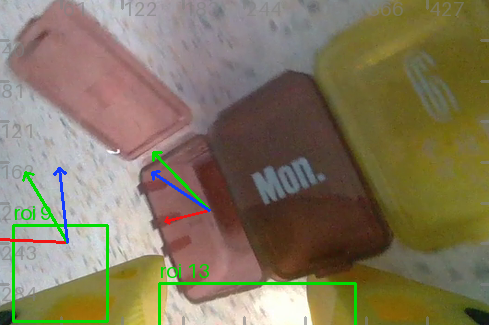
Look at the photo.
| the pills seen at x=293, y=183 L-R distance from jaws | Right: 1 centimeter |
